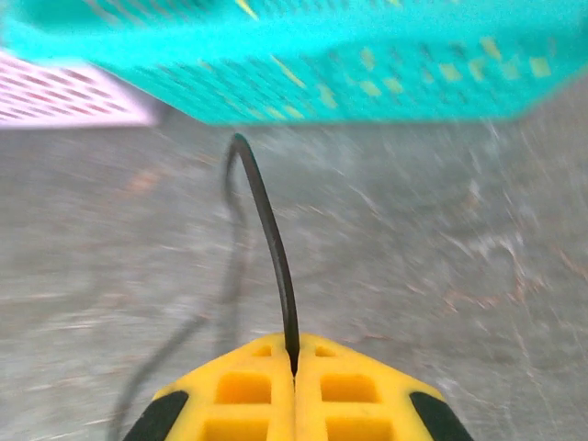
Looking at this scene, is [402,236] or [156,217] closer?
[402,236]

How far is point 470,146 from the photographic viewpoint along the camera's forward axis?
0.191 meters

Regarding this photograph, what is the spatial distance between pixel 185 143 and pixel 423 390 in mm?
208

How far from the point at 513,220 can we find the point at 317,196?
9.9cm

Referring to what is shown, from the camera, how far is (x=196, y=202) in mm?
216

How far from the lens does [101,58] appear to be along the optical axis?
12.1cm

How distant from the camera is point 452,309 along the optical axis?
16.8 centimetres

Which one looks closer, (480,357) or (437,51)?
(437,51)

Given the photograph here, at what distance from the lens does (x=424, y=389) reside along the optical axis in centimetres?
6.5

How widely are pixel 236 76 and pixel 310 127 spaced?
72 mm

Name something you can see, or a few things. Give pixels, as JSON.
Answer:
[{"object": "black cable", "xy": [275, 248]}]

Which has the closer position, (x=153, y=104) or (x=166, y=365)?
(x=166, y=365)

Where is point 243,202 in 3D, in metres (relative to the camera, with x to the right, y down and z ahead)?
(-0.031, -0.009, 0.209)

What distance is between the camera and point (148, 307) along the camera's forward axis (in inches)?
7.91

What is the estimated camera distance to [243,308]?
0.621 ft

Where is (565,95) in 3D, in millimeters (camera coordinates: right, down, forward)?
(142, -65, 189)

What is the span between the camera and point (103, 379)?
193 mm

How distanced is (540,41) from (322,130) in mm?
118
